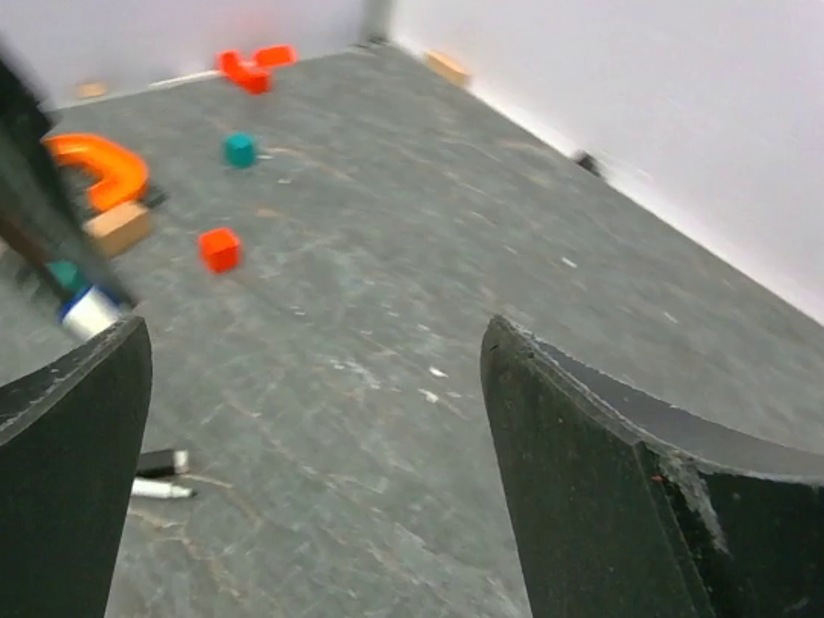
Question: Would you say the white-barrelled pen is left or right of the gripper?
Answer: left

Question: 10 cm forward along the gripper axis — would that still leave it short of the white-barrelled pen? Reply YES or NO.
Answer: NO

